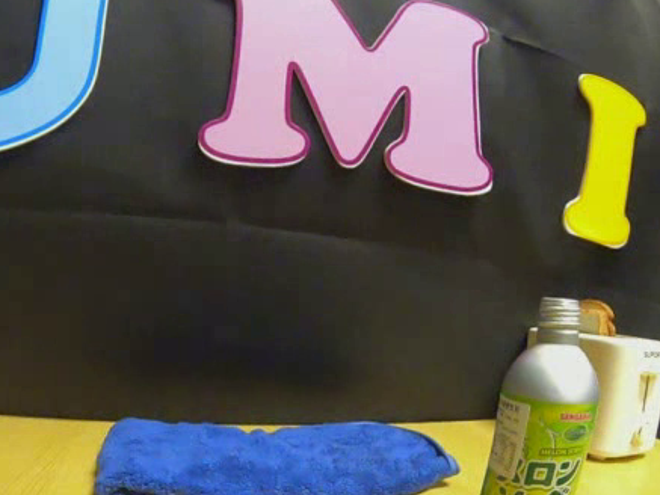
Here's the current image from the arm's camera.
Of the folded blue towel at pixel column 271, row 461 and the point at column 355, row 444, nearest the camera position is the folded blue towel at pixel column 271, row 461.
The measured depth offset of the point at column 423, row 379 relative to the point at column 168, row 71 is 10.1 cm.
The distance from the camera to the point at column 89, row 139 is 45.8 cm.
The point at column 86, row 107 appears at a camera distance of 45.5 cm.
